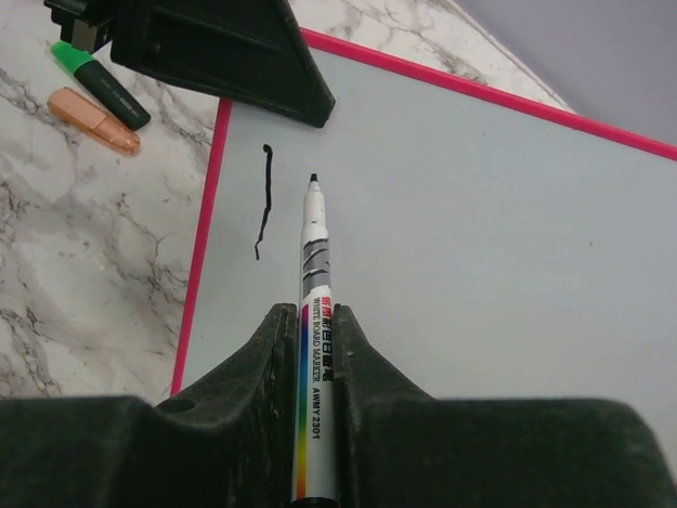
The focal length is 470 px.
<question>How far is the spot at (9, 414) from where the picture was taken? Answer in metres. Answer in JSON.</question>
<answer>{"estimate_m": 0.032}</answer>
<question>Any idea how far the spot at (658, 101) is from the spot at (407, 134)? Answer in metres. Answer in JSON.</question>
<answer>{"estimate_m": 0.522}</answer>
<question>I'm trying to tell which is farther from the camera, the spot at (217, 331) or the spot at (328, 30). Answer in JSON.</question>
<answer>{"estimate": "spot at (328, 30)"}</answer>
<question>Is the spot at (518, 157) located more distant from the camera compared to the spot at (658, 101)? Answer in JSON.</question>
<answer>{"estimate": false}</answer>
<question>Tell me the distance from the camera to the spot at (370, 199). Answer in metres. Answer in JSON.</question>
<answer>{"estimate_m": 0.236}</answer>
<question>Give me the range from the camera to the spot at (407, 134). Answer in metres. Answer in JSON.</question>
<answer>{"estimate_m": 0.219}</answer>
